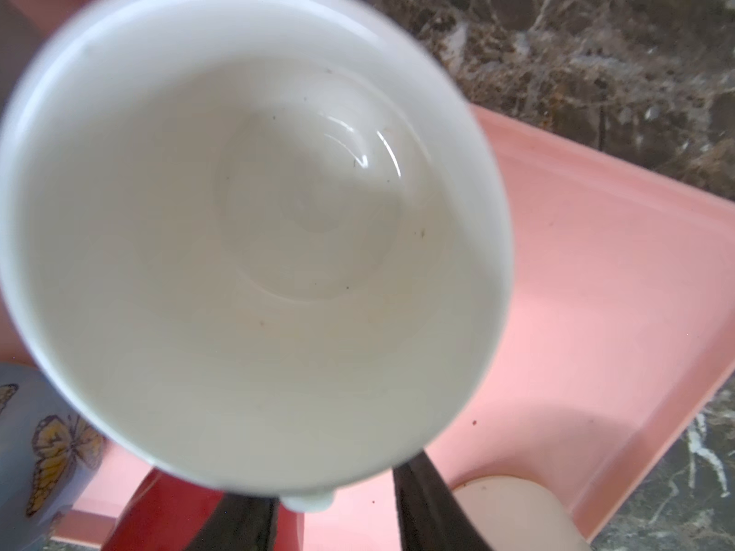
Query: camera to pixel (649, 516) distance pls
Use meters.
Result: About 0.221 meters.
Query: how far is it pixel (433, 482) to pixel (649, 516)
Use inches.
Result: About 9.7 inches.
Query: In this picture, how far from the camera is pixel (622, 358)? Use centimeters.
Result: About 16.9 centimeters.
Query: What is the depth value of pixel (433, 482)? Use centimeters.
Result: About 7.3 centimeters.
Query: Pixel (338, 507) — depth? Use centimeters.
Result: About 19.1 centimeters.
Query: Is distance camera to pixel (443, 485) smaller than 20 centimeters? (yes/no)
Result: Yes.
